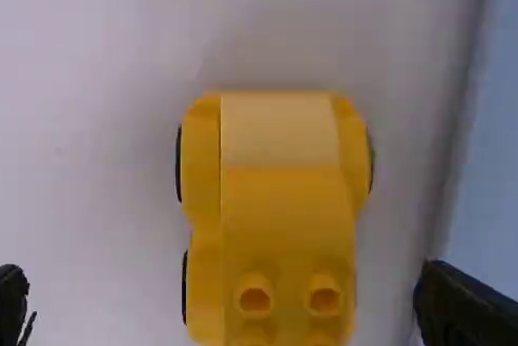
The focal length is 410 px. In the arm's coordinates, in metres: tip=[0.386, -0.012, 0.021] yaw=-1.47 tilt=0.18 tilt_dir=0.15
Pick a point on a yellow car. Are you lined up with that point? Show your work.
Yellow car: pixel (283, 205)
Where the gripper would land: (223, 286)
Error right in the image ≈ 0.014 m
Error up in the image ≈ 0.018 m
Image right, in the arm's axes = (cos(yaw), sin(yaw)) = (cos(-1.47), sin(-1.47)) = (0.101, -0.995)
Image up, in the arm's axes = (-sin(yaw), cos(yaw)) = (0.995, 0.101)
Move = error right × image right + error up × image up = 0.014 × (0.101, -0.995) + 0.018 × (0.995, 0.101) = (0.019, -0.012) m
Target = tip + move = (0.386, -0.012) + (0.019, -0.012) = (0.405, -0.024) m
Distance to move = √(0.019² + (-0.012)²) = 0.022 m
Lined up (within 0.02 m)? 0.022 ≥ 0.02, so no
